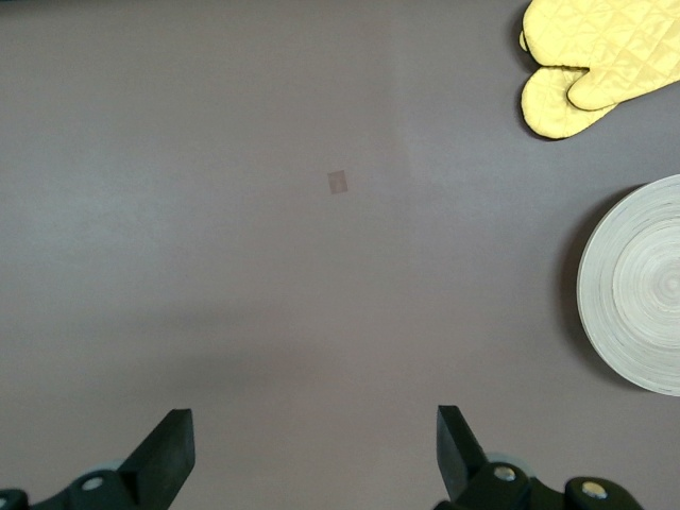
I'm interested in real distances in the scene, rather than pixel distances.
The distance from point x=205, y=404 to point x=65, y=154 is 41 centimetres.
Point x=89, y=320 lies at a distance from point x=17, y=193 of about 21 centimetres.
The estimated depth of point x=89, y=320 from the camera is 59 centimetres.
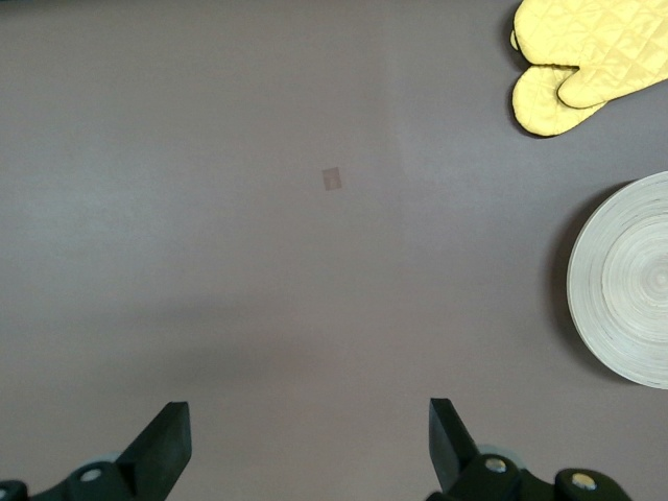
The distance from point x=449, y=329 to point x=605, y=177 is 31 centimetres.
Point x=79, y=347 lies at a distance from point x=454, y=54 of about 69 centimetres.
The estimated depth of point x=540, y=94 from the camera is 55 centimetres.
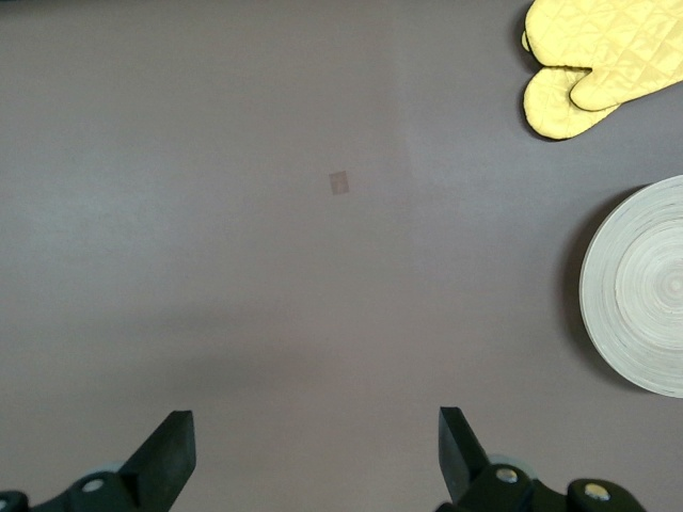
The distance from point x=143, y=185 to point x=288, y=131 is 22 centimetres.
Point x=118, y=154 lies at a distance from point x=480, y=191 of about 51 centimetres.
The estimated depth of point x=288, y=131 from the camera is 57 centimetres.
